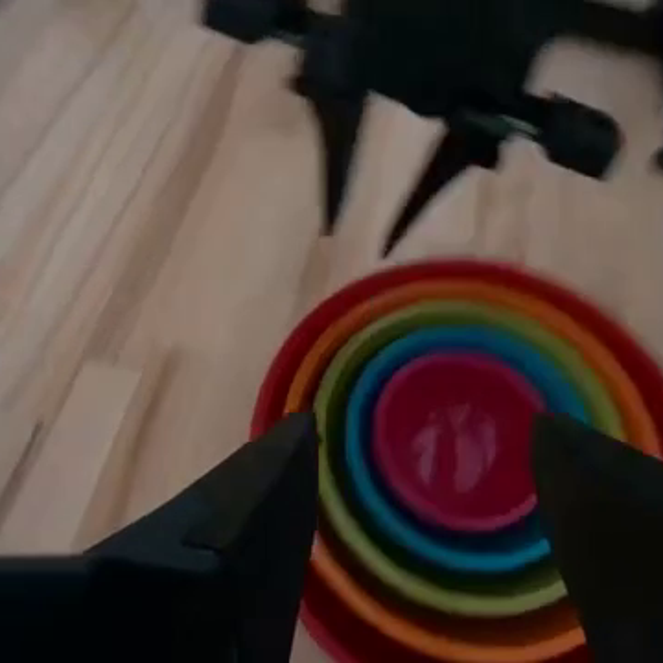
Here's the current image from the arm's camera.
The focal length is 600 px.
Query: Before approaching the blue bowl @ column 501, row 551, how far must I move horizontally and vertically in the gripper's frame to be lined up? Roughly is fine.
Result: Right 6 centimeters; down 17 centimeters
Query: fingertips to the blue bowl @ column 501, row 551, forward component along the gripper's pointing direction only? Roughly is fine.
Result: Roughly 17 centimeters
